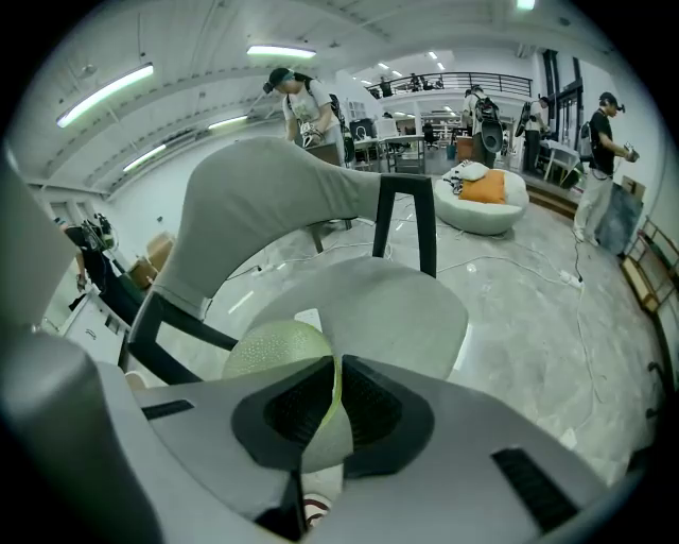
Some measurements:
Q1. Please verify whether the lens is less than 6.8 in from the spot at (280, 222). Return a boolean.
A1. false

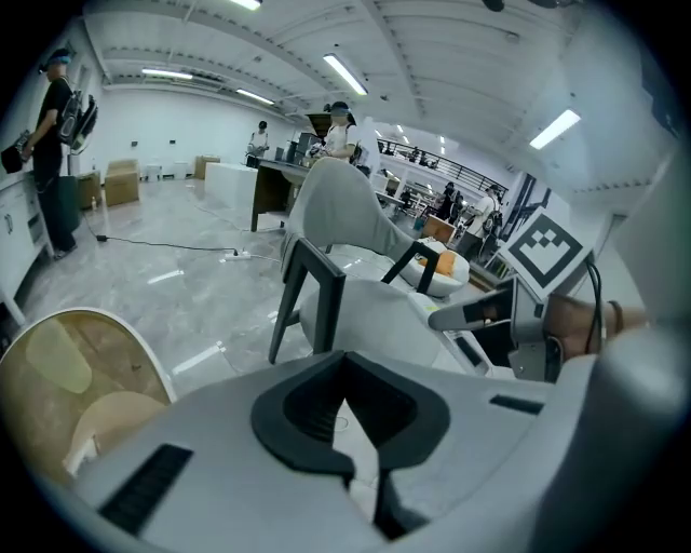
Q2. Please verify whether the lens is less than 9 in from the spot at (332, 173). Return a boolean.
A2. false

